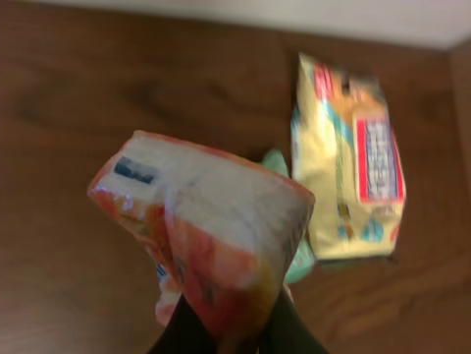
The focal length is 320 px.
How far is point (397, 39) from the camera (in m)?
0.440
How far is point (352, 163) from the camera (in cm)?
32.4
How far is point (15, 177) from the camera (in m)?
0.250
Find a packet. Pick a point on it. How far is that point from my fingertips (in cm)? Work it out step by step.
Where the fingertips would meet: pixel (223, 292), depth: about 9.5 cm
Packet: pixel (346, 157), depth: about 32.7 cm
Forward = object depth - fingertip depth = 32.7 - 9.5 = 23.2 cm
Right of the fingertips: about 12.6 cm
Down from the fingertips: about -5.3 cm
Total distance = sqrt(forward^2 + right^2 + down^2) = sqrt(23.2^2 + 12.6^2 + (-5.3)^2) = 26.9 cm
